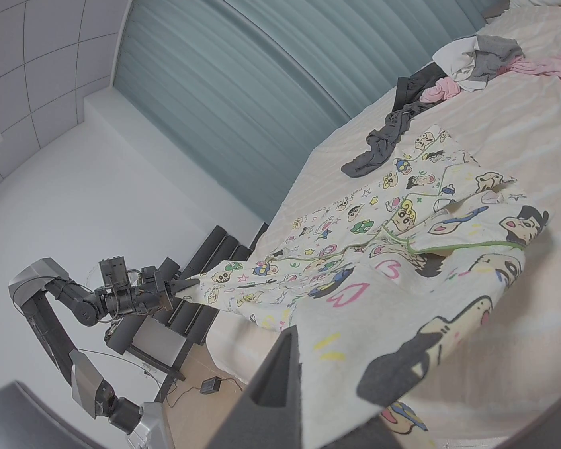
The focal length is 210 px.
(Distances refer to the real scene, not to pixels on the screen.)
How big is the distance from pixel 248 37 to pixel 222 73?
40.5cm

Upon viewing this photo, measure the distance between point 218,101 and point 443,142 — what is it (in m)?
2.002

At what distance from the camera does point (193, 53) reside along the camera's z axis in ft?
4.866

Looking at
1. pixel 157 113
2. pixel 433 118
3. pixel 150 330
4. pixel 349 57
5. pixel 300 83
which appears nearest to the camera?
pixel 433 118

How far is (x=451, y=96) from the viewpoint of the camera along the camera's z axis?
0.411 metres

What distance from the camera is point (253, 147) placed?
6.599 ft

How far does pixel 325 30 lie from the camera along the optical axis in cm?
108.3

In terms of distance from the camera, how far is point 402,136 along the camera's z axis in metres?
0.519

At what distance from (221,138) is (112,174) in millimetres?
1252

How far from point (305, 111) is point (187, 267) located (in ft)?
6.004

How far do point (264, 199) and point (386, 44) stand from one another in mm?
1931

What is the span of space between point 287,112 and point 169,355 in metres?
2.592

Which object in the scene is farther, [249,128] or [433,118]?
[249,128]

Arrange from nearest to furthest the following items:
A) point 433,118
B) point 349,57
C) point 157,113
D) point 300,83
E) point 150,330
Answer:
point 433,118 → point 349,57 → point 300,83 → point 150,330 → point 157,113

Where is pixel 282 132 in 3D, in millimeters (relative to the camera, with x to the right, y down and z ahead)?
(7, -845, 1805)

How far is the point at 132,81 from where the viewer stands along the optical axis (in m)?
1.830

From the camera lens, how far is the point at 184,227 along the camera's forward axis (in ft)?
7.047

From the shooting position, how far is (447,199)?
214 millimetres

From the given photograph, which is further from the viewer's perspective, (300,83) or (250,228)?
(250,228)

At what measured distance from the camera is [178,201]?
2.169 metres

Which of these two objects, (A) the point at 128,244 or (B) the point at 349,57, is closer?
(B) the point at 349,57

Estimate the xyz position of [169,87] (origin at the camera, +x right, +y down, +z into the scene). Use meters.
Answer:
(-1.200, -1.429, 1.786)

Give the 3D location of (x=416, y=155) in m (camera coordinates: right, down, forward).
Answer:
(0.292, -0.148, 0.376)
